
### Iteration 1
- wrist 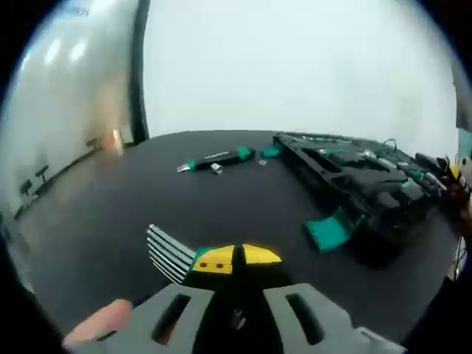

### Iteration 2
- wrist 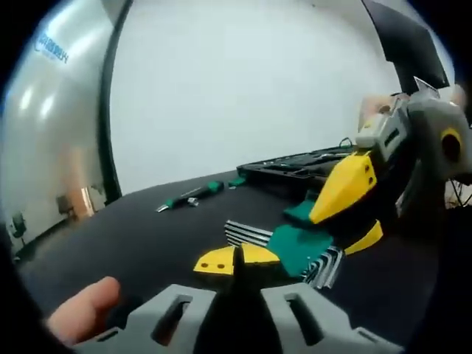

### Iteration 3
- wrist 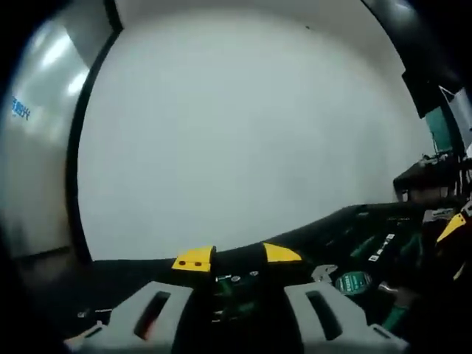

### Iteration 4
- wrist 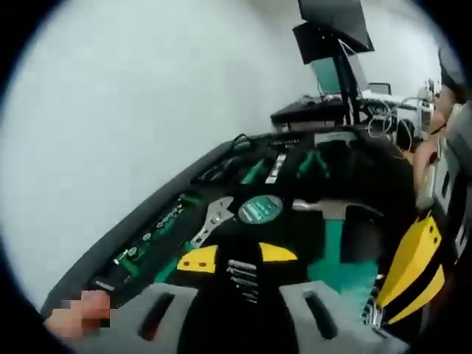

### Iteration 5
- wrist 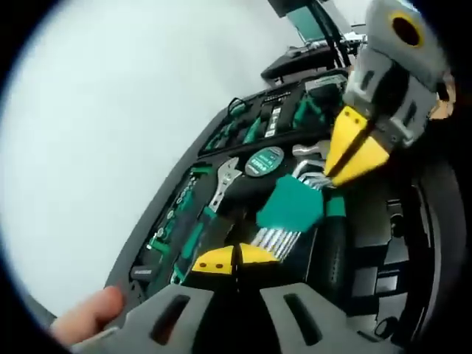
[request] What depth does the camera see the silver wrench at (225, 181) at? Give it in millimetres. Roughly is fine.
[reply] 216 millimetres
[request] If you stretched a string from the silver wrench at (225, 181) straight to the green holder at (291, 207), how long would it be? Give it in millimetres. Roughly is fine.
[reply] 115 millimetres
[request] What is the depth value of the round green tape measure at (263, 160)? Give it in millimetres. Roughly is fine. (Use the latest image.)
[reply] 199 millimetres
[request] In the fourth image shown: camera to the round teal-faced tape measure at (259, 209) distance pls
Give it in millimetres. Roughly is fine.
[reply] 181 millimetres
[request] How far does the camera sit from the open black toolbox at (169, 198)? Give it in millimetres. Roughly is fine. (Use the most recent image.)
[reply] 280 millimetres
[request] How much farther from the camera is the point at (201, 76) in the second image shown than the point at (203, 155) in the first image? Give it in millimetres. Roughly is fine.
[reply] 264 millimetres
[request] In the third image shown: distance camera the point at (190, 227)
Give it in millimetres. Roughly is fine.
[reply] 485 millimetres
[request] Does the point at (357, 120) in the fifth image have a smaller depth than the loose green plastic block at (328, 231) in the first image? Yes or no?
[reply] yes
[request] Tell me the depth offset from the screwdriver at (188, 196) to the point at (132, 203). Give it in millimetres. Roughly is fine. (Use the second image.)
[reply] 59 millimetres
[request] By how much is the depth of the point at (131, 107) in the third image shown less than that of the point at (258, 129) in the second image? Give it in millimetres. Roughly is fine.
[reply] 207 millimetres
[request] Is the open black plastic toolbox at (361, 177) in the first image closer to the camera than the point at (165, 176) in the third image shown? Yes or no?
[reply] yes
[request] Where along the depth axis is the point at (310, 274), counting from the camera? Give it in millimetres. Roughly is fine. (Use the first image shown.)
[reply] 100 millimetres
